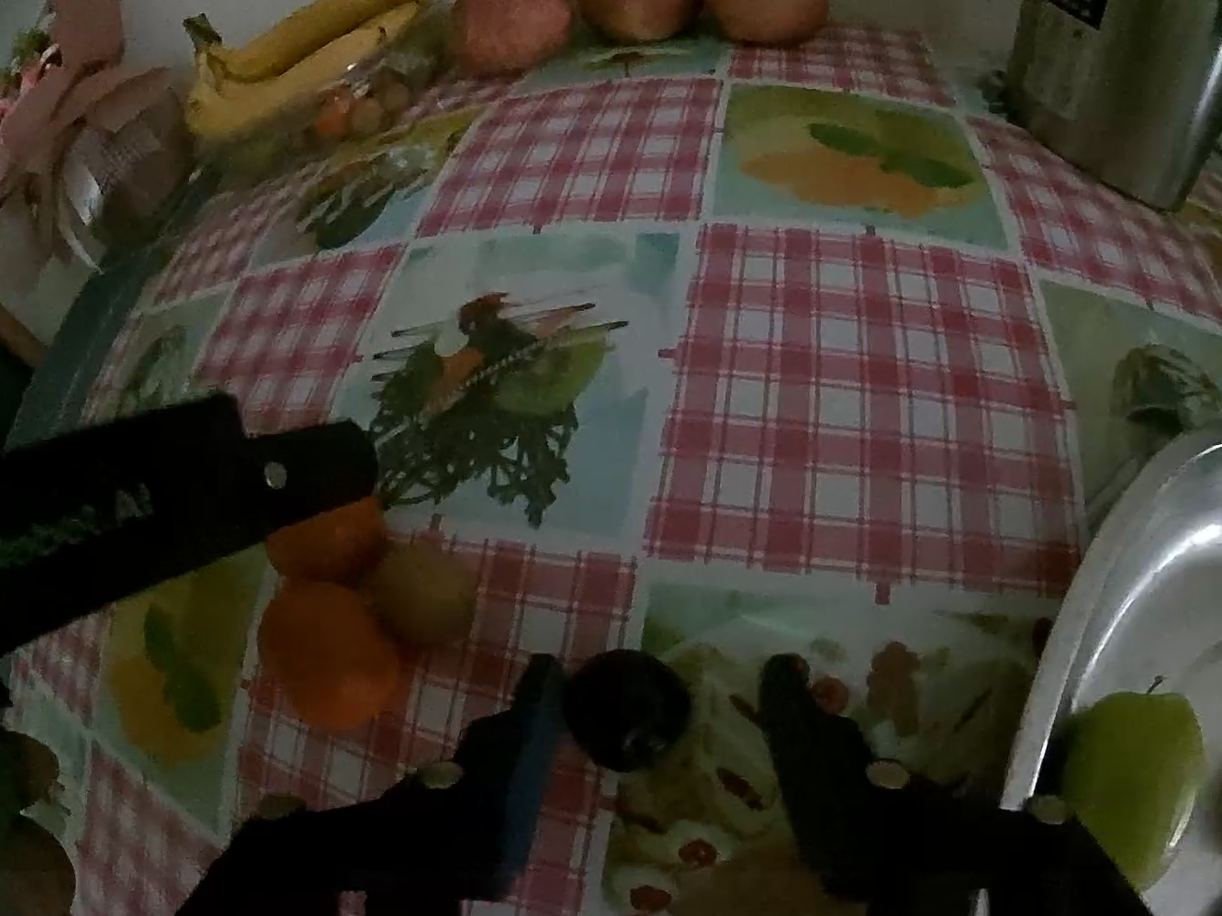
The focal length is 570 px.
Question: To grasp the dark round fruit at (625, 708), what opening width is needed in millimetres?
Answer: roughly 26 millimetres

Question: How far does the camera sit from the green apple at (1110, 750) in millimetres?
Answer: Close to 85 millimetres.

